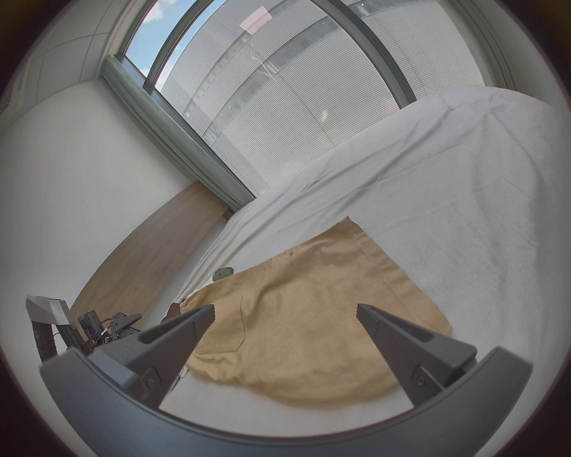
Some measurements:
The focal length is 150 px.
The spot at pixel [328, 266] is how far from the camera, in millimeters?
I'd estimate 234 millimeters.

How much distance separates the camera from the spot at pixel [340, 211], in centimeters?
33.4 centimeters, roughly.

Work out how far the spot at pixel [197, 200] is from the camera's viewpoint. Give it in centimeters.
118.7 centimeters or so.

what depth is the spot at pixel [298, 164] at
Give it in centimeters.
Roughly 113.3 centimeters.

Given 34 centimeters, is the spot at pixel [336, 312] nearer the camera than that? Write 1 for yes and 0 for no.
1

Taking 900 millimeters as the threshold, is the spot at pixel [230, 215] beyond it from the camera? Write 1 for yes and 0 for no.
1

